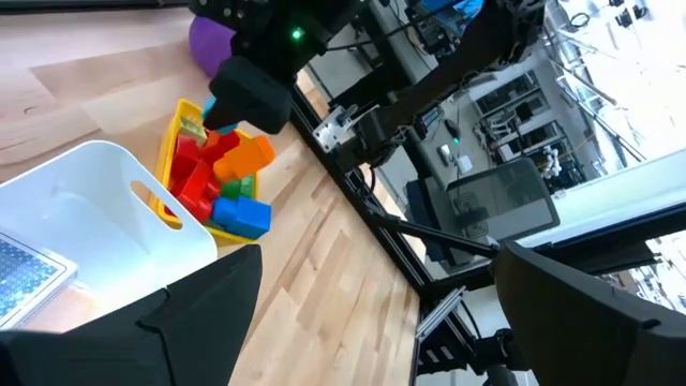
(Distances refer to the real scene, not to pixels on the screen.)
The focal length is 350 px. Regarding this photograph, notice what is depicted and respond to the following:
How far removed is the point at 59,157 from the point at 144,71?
9.26 inches

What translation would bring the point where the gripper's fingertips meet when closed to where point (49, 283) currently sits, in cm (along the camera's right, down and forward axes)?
(-21.4, 4.1, 12.6)

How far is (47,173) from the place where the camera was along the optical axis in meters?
0.247

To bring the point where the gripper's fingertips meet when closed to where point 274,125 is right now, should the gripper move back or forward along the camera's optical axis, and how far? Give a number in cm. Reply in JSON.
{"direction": "forward", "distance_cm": 16.9}

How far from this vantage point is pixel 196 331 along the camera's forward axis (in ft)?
0.230

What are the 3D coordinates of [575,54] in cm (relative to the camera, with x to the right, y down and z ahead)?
(270.6, -167.8, 405.5)

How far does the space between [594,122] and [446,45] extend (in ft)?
12.460

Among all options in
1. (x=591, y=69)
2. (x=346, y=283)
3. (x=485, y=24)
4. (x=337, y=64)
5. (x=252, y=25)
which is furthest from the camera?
(x=591, y=69)

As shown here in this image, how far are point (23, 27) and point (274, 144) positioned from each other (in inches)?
12.94

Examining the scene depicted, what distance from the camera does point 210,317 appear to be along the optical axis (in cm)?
7.5

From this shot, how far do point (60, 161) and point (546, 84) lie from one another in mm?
4993

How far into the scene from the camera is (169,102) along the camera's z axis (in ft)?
1.457

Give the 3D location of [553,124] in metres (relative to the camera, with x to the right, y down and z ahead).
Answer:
(2.556, -0.878, 4.240)

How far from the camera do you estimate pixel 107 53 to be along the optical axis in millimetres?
401

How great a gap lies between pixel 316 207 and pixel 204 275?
531mm

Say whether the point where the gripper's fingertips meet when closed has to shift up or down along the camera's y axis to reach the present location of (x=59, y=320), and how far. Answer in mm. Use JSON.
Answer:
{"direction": "down", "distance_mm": 71}

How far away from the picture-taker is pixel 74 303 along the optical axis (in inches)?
10.27

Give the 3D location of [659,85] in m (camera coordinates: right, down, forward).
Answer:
(3.351, -1.185, 3.669)

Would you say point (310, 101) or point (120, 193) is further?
point (310, 101)

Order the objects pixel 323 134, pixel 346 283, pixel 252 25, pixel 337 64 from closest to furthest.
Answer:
pixel 252 25
pixel 346 283
pixel 323 134
pixel 337 64

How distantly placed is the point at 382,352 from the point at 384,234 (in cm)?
23.6

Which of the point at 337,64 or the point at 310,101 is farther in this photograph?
the point at 337,64

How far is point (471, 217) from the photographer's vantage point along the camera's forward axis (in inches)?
86.72

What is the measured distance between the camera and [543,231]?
196.9cm

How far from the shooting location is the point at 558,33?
162.17 inches

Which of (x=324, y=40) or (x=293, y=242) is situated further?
(x=293, y=242)

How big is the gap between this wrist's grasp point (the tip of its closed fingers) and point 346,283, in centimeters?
49.8
